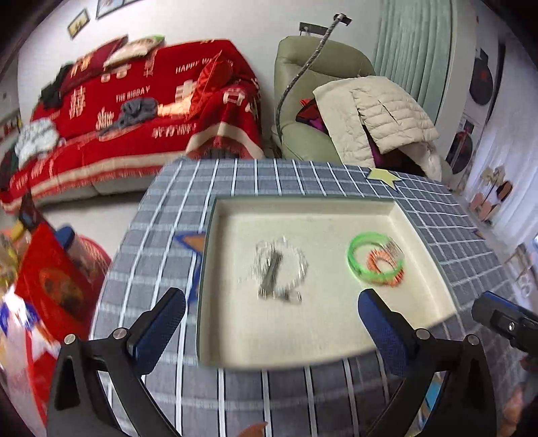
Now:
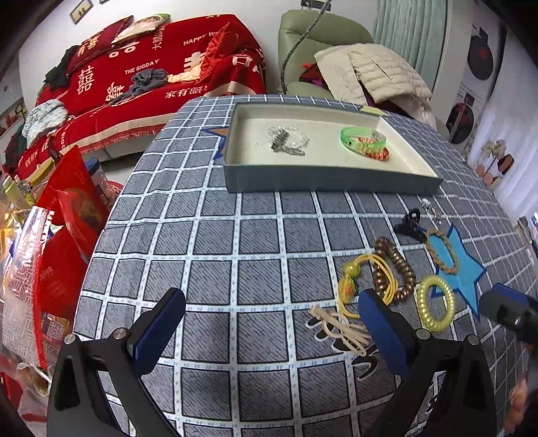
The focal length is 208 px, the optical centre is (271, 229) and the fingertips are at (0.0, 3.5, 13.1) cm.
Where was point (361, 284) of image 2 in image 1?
out of view
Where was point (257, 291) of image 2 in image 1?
out of view
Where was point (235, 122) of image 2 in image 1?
[214, 232]
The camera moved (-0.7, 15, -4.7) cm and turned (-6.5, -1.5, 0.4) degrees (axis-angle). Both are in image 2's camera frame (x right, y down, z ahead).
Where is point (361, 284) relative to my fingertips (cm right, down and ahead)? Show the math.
Match in image 1: out of view, so can't triangulate
Estimated depth ≈ 15.7 cm
Right of the camera ≈ 7.4 cm
Down from the camera ≈ 4.5 cm
From the fingertips = (right, down, depth) - fingertips = (7.4, 4.5, 15.7) - (0.0, 3.5, 13.1) = (7.4, 1.0, 2.6) cm
If I closed now, would that point be between the fingertips? no
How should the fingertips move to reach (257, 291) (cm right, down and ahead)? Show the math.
Match in image 1: out of view, so can't triangulate
Estimated depth ≈ 15.1 cm
Right of the camera = (x - centre x) * depth / focal length = (257 - 271) * 15.1 / 208 = -1.0 cm
Down from the camera = (y - centre y) * depth / focal length = (291 - 229) * 15.1 / 208 = 4.5 cm
From the fingertips = (right, down, depth) - fingertips = (-1.0, 4.5, 15.1) - (0.0, 3.5, 13.1) = (-1.0, 1.0, 2.0) cm
If I closed now, would that point be between the fingertips? no
